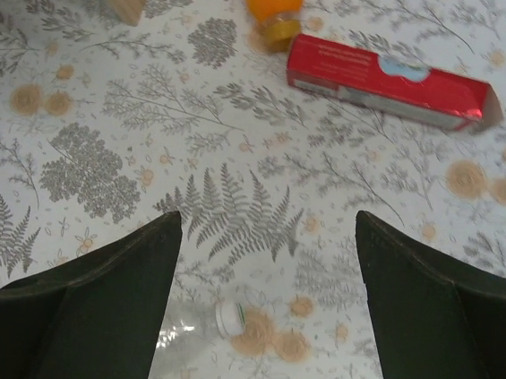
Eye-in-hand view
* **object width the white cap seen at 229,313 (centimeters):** 2.4
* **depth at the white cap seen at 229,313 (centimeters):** 30.8
